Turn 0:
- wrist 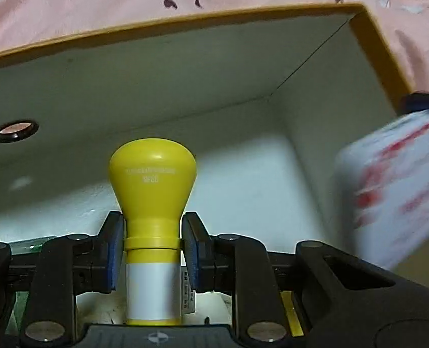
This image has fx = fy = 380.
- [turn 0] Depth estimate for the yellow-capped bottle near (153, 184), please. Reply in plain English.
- Its depth is about 13.1cm.
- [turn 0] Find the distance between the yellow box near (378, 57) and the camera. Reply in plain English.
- 18.2cm or so.
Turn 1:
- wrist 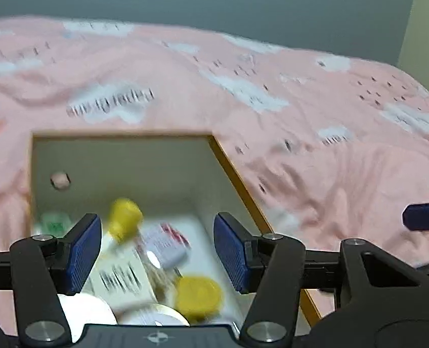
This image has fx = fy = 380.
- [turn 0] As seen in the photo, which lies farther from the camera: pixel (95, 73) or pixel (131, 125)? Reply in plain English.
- Pixel (131, 125) lies farther out.
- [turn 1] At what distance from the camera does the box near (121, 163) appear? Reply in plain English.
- Roughly 42.9cm from the viewpoint.
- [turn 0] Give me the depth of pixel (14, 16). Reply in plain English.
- It's about 21.9cm away.
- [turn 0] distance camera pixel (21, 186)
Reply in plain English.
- Looks like 19.3cm.
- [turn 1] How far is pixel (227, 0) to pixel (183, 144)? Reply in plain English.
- ~192.7cm
